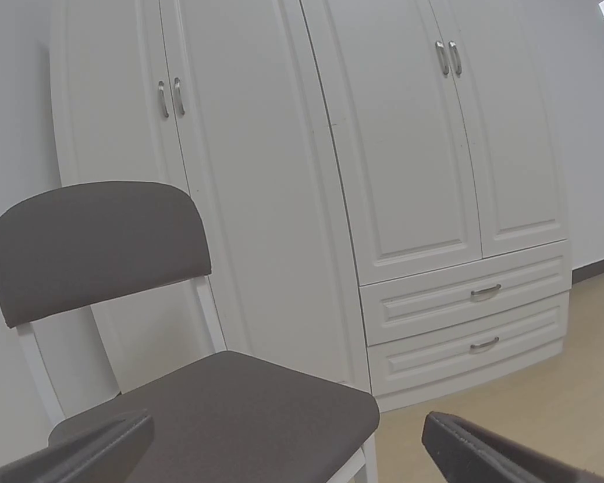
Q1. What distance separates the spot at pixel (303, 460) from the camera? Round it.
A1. Approx. 25 centimeters

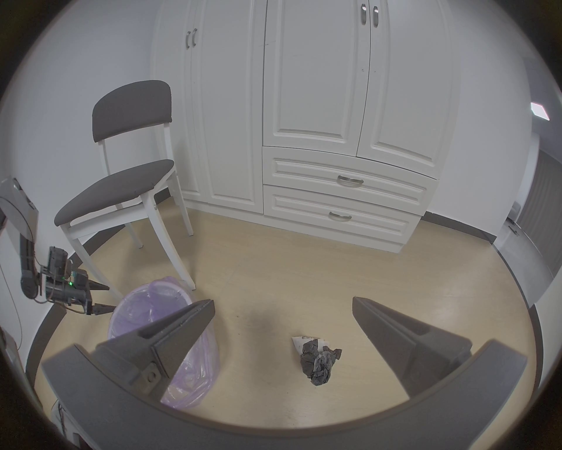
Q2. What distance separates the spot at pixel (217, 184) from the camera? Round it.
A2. Approx. 82 centimeters

